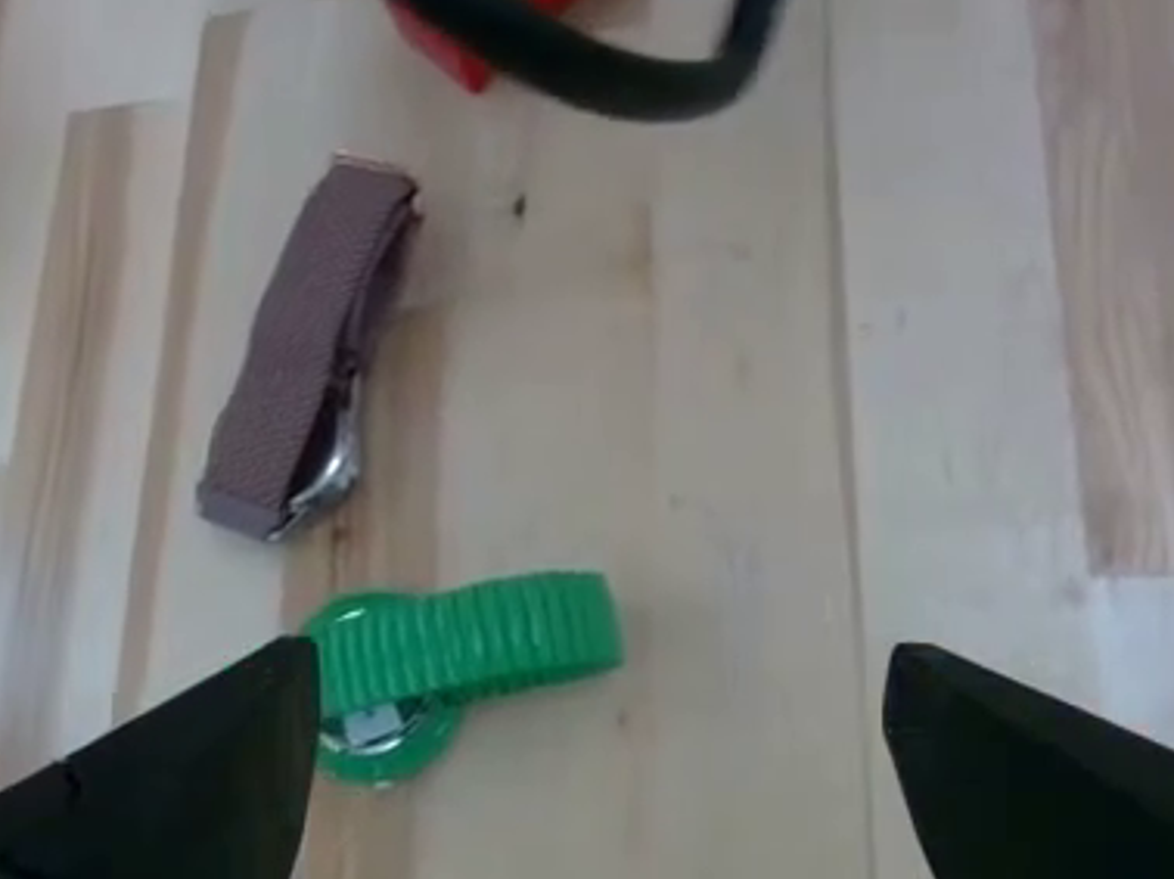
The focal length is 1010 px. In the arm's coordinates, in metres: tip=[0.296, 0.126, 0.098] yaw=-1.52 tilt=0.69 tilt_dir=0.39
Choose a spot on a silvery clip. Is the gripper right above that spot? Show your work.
Silvery clip: pixel (299, 352)
Spot straight below the gripper: (701, 743)
Error right in the image ≈ -0.086 m
Error up in the image ≈ 0.088 m
Image right, in the arm's axes = (cos(yaw), sin(yaw)) = (cos(-1.52), sin(-1.52)) = (0.051, -0.999)
Image up, in the arm's axes = (-sin(yaw), cos(yaw)) = (0.999, 0.051)
Move = error right × image right + error up × image up = -0.086 × (0.051, -0.999) + 0.088 × (0.999, 0.051) = (0.084, 0.090) m
New position = tip + move = (0.296, 0.126) + (0.084, 0.090) = (0.380, 0.216) m
Length of the move = √(0.084² + 0.090²) = 0.123 m
Lined up (within 0.02 m)? 0.123 ≥ 0.02, so no
